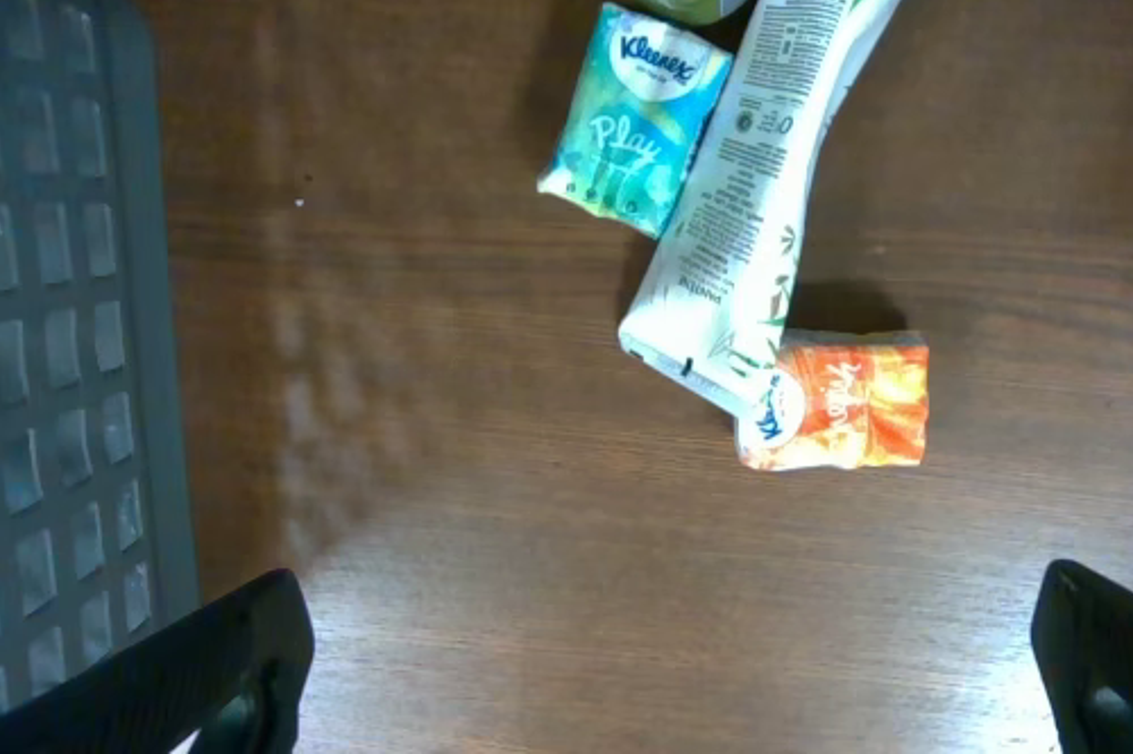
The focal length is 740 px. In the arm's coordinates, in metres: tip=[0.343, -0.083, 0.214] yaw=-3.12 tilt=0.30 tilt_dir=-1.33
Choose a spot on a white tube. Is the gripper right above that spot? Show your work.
White tube: pixel (703, 324)
Going straight down, the gripper lands at: (709, 358)
Gap right in the picture ≈ -0.003 m
Gap up in the picture ≈ 0.013 m
Picture right, in the arm's axes = (cos(yaw), sin(yaw)) = (cos(-3.12), sin(-3.12)) = (-1.000, -0.022)
Picture up, in the arm's axes = (-sin(yaw), cos(yaw)) = (0.022, -1.000)
Move = gap right × picture right + gap up × picture up = -0.003 × (-1.000, -0.022) + 0.013 × (0.022, -1.000) = (0.003, -0.013) m
Goal = tip + move = (0.343, -0.083) + (0.003, -0.013) = (0.346, -0.096) m
Length of the move = √(0.003² + (-0.013)²) = 0.013 m
Lined up (within 0.02 m)? 0.013 < 0.02, so yes
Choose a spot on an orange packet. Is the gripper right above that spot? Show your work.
Orange packet: pixel (839, 417)
Going straight down, the gripper lands at: (709, 358)
Gap right in the picture ≈ 0.051 m
Gap up in the picture ≈ -0.024 m
Picture right, in the arm's axes = (cos(yaw), sin(yaw)) = (cos(-3.12), sin(-3.12)) = (-1.000, -0.022)
Picture up, in the arm's axes = (-sin(yaw), cos(yaw)) = (0.022, -1.000)
Move = gap right × picture right + gap up × picture up = 0.051 × (-1.000, -0.022) + (-0.024) × (0.022, -1.000) = (-0.052, 0.023) m
Goal = tip + move = (0.343, -0.083) + (-0.052, 0.023) = (0.291, -0.060) m
Length of the move = √((-0.052)² + 0.023²) = 0.057 m
Lined up (within 0.02 m)? 0.057 ≥ 0.02, so no
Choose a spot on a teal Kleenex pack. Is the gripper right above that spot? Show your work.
Teal Kleenex pack: pixel (653, 75)
Going straight down, the gripper lands at: (709, 358)
Gap right in the picture ≈ -0.023 m
Gap up in the picture ≈ 0.104 m
Picture right, in the arm's axes = (cos(yaw), sin(yaw)) = (cos(-3.12), sin(-3.12)) = (-1.000, -0.022)
Picture up, in the arm's axes = (-sin(yaw), cos(yaw)) = (0.022, -1.000)
Move = gap right × picture right + gap up × picture up = -0.023 × (-1.000, -0.022) + 0.104 × (0.022, -1.000) = (0.025, -0.103) m
Goal = tip + move = (0.343, -0.083) + (0.025, -0.103) = (0.368, -0.186) m
Length of the move = √(0.025² + (-0.103)²) = 0.106 m
Lined up (within 0.02 m)? 0.106 ≥ 0.02, so no
